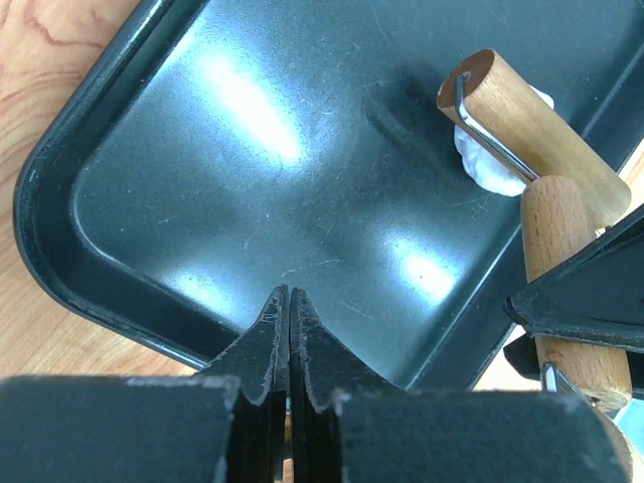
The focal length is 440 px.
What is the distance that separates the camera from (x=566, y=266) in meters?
0.14

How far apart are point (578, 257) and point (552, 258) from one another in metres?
0.02

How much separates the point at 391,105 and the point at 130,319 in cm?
14.5

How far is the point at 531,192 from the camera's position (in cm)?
17.9

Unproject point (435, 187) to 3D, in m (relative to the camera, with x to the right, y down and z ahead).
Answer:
(0.058, -0.028, 0.229)

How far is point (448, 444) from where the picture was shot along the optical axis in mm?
31

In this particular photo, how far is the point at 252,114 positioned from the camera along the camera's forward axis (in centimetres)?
17.2

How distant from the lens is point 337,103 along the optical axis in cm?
19.0

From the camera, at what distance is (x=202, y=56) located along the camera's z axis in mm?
158

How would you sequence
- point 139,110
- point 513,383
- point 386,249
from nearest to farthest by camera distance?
point 139,110 → point 386,249 → point 513,383

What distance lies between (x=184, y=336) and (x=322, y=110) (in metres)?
0.11

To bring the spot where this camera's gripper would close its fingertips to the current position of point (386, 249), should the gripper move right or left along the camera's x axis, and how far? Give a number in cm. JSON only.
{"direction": "right", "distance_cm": 4.4}

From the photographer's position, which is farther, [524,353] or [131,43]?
[524,353]

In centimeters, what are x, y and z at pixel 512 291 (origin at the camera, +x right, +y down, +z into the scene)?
(11.1, 2.9, 26.1)

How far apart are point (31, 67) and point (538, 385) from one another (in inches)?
13.85

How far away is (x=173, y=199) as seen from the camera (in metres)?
0.17

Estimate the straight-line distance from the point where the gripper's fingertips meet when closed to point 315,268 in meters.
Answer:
0.06

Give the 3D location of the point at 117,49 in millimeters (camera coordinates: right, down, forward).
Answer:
(-60, -56, 123)

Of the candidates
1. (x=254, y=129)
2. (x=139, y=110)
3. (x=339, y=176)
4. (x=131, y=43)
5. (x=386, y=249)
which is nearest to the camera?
(x=131, y=43)

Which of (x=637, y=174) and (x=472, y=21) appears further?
(x=637, y=174)

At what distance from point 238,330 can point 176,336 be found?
1.42 inches

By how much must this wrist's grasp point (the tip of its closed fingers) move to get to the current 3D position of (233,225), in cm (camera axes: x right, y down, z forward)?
(-2.6, -2.5, 3.2)

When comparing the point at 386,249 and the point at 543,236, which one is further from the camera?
the point at 386,249

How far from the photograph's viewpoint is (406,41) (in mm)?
198

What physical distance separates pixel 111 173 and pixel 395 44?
0.437ft

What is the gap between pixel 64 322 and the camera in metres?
0.16

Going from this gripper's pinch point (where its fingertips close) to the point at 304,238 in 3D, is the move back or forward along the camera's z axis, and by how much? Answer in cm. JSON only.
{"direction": "forward", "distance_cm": 5.0}
